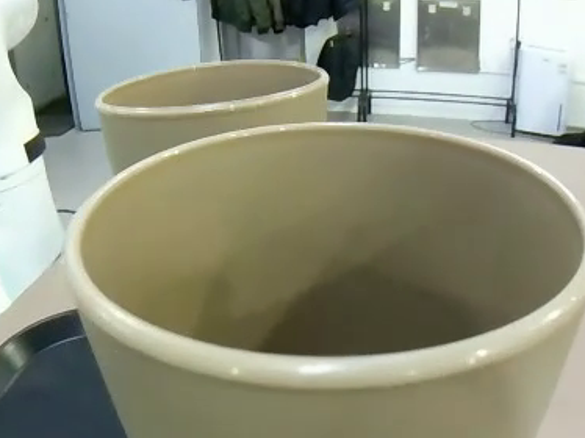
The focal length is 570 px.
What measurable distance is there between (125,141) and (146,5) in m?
3.81

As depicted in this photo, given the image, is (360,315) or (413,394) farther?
(360,315)

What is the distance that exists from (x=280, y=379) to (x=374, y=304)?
76mm

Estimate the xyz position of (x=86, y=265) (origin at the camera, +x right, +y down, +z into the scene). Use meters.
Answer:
(-0.032, 0.007, 0.084)

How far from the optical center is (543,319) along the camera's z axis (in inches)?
2.60

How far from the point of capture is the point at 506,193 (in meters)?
0.10

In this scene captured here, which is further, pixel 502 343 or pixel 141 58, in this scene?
pixel 141 58

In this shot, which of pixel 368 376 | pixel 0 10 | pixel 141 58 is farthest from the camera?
pixel 141 58

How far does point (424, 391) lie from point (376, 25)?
3.84 metres

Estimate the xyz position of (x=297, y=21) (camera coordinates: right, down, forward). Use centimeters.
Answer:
(2.5, -128.7, 353.5)

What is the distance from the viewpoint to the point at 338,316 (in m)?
0.14

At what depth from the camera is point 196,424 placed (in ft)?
0.22

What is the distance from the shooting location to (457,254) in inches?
4.66

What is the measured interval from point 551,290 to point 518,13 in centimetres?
384.6

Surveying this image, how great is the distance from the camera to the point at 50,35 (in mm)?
4738

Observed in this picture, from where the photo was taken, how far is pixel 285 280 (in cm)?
13.4

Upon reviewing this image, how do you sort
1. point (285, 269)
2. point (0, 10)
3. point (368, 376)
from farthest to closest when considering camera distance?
point (0, 10) → point (285, 269) → point (368, 376)

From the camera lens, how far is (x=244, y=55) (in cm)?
388.1

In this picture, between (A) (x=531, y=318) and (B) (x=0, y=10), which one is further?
(B) (x=0, y=10)

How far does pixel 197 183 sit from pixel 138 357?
56mm

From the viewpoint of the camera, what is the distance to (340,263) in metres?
0.13

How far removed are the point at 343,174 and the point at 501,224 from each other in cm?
3.7

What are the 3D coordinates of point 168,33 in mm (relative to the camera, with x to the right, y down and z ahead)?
(-839, -1265, 3652)
